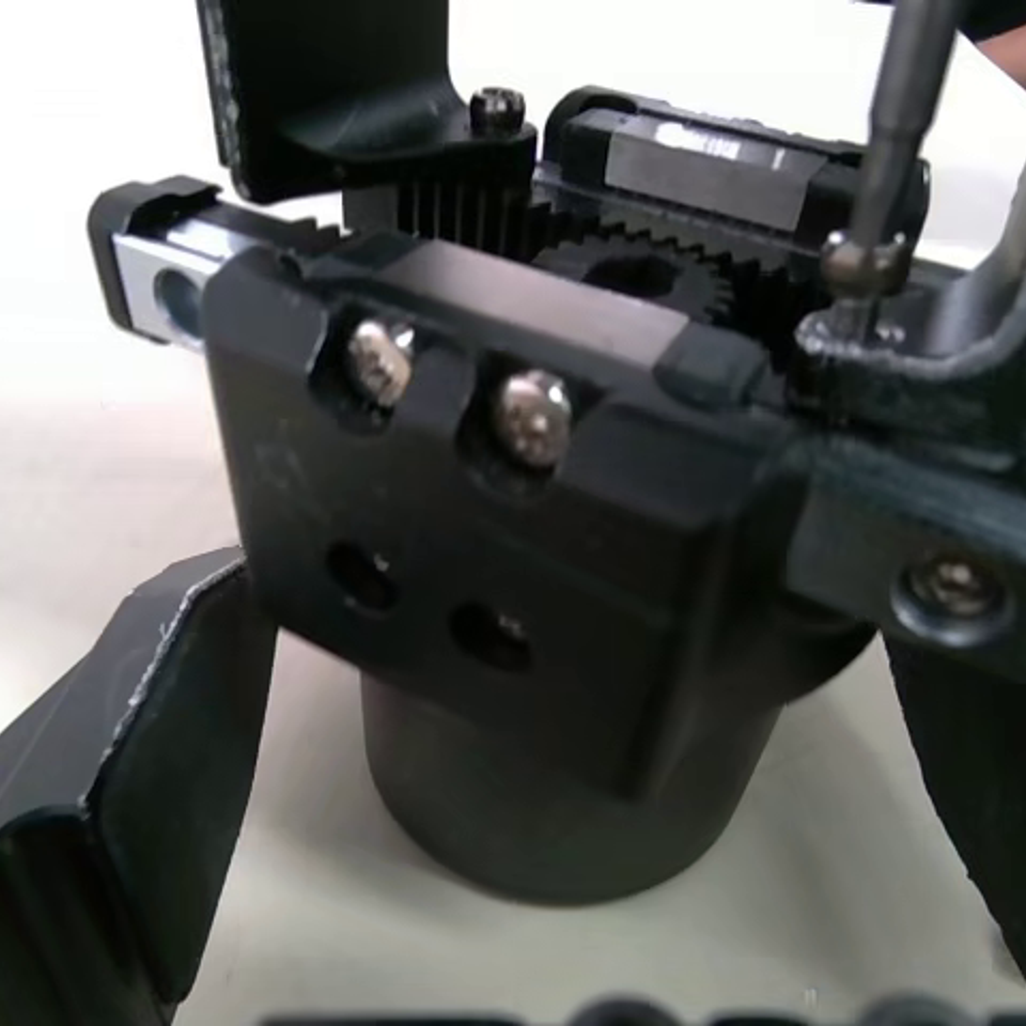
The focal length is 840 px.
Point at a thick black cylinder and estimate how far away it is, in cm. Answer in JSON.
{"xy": [496, 813], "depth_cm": 8.4}
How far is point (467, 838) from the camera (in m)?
0.089
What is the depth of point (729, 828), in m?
0.097
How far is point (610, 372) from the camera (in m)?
0.051
